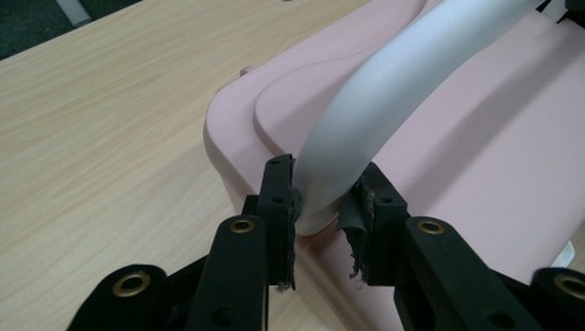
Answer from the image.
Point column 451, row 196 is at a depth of 15 centimeters.
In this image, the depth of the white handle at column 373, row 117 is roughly 8 centimeters.
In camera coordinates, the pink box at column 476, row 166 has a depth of 16 centimeters.
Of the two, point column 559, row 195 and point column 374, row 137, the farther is point column 559, row 195.
